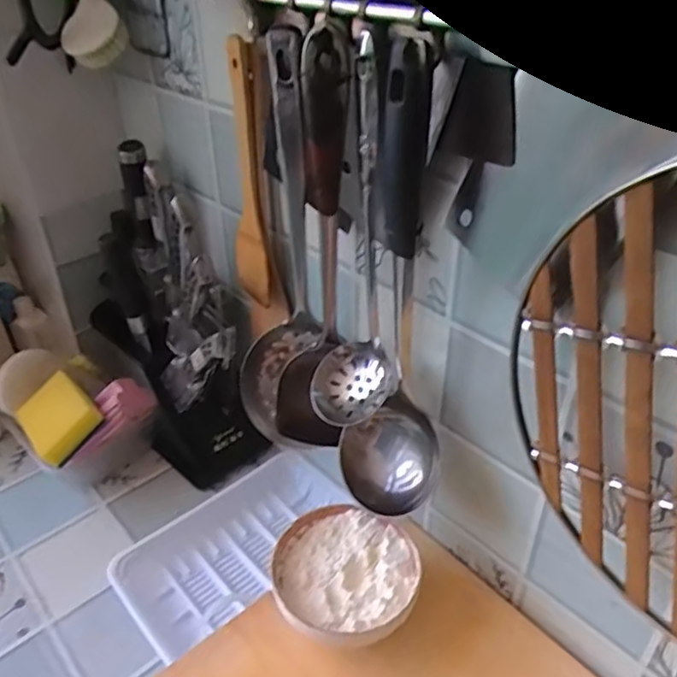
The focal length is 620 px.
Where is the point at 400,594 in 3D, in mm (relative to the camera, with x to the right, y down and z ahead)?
(47, 195, 468)

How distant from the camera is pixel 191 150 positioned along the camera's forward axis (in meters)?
0.631

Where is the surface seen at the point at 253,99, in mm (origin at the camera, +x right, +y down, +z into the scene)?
(-68, -192, 494)

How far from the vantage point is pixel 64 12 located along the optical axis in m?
0.615

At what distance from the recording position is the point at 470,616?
511 mm

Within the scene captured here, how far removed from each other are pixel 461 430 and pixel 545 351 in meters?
0.138

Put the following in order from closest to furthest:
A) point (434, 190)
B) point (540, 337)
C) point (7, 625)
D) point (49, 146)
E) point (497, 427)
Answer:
point (540, 337) < point (434, 190) < point (497, 427) < point (7, 625) < point (49, 146)

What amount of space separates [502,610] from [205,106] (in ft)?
1.715

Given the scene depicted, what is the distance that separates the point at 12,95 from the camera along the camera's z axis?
0.674 metres

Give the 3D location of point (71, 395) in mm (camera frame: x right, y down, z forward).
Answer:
(-277, 59, 638)

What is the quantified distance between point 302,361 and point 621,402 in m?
0.252

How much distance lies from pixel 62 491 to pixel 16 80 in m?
0.449

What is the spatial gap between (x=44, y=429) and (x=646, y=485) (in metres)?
0.557

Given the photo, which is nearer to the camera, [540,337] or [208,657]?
[540,337]

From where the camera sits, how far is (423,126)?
33.7 centimetres

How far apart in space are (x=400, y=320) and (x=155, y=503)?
1.438 ft

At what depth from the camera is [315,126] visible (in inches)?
15.40

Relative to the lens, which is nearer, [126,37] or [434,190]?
[434,190]

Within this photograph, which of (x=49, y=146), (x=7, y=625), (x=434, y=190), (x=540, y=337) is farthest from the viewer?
(x=49, y=146)

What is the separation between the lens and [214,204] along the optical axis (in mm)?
637

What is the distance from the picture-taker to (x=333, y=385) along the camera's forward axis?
0.496m

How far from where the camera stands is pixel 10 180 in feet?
2.543

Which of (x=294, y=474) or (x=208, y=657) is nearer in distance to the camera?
(x=208, y=657)
